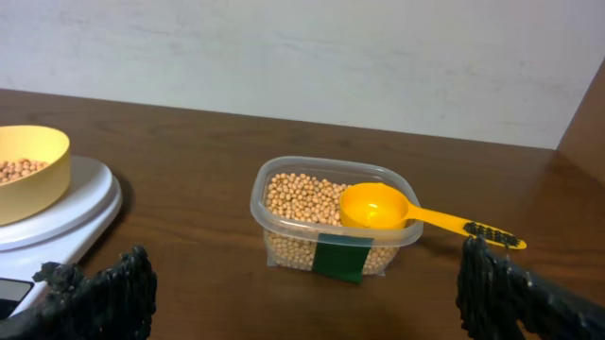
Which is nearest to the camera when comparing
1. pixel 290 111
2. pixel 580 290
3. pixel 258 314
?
pixel 258 314

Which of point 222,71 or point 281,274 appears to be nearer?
point 281,274

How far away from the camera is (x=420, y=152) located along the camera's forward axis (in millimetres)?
564

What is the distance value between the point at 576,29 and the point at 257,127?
596 millimetres

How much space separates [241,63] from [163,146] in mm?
209

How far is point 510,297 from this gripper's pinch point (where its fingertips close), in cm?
5.5

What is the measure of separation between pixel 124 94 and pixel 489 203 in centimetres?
66.2

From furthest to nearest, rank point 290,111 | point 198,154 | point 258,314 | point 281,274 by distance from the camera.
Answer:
point 290,111 → point 198,154 → point 281,274 → point 258,314

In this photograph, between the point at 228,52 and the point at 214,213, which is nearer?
the point at 214,213

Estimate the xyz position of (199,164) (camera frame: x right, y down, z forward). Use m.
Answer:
(-0.145, -0.005, 0.447)

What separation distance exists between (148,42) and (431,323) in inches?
23.35

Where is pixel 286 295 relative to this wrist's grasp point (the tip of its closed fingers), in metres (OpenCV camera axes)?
(-0.011, 0.080, 0.181)

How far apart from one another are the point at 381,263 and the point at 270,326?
0.375 feet

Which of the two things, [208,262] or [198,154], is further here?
[198,154]

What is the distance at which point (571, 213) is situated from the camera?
442 millimetres

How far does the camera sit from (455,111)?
2.019 feet

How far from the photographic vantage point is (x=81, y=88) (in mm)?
585

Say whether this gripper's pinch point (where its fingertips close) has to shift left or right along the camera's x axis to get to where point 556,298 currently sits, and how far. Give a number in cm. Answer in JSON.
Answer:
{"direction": "right", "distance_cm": 5.0}

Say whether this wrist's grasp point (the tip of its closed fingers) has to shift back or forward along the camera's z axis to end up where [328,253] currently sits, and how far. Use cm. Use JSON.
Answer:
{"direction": "forward", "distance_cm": 17.6}

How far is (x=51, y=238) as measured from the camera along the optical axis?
270 mm

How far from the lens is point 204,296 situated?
10.51 inches

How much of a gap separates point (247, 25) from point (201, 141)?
0.707 feet

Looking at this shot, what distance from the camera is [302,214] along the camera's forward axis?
0.290 m

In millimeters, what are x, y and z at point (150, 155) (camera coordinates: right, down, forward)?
(-221, -19, 455)

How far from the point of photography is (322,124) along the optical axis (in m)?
0.622

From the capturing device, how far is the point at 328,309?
0.267m

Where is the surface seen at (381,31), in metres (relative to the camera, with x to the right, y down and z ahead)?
(0.144, -0.241, 0.538)
